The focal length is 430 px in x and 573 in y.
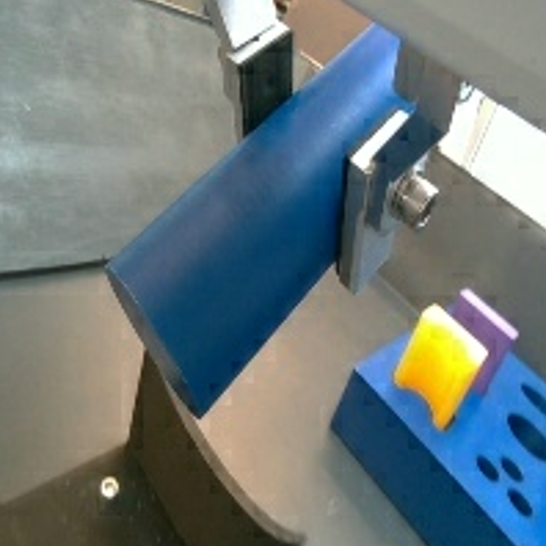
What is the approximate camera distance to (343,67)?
14.3cm

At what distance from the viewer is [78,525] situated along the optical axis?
22.5 centimetres

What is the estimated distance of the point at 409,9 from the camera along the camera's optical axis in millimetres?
77

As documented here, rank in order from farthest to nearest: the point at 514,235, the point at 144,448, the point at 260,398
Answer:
the point at 514,235 > the point at 260,398 > the point at 144,448

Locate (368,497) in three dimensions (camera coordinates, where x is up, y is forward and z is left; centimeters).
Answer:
(-12.8, 31.9, -7.2)

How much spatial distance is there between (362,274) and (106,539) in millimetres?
179

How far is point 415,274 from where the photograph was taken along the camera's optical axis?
0.574 m

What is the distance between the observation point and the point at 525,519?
0.283 meters

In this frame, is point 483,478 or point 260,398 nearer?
point 483,478

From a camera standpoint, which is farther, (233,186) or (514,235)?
(514,235)

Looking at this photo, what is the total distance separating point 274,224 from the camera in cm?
12.0

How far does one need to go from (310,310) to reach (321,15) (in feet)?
5.055

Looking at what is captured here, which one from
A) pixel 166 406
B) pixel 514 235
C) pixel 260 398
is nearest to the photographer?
pixel 166 406

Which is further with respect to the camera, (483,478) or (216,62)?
(216,62)

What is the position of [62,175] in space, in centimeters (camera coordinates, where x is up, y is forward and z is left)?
(6.3, 37.6, 18.0)

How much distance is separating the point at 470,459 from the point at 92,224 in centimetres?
34.3

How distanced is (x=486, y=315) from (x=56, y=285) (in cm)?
36.3

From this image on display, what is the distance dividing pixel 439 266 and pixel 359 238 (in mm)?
467

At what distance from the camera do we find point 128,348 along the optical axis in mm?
336

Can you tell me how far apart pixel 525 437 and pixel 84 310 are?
0.395 metres

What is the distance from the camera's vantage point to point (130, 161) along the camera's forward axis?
425 mm

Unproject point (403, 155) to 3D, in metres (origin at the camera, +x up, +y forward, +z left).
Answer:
(0.024, 0.119, -0.036)

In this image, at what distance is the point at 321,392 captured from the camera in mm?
385
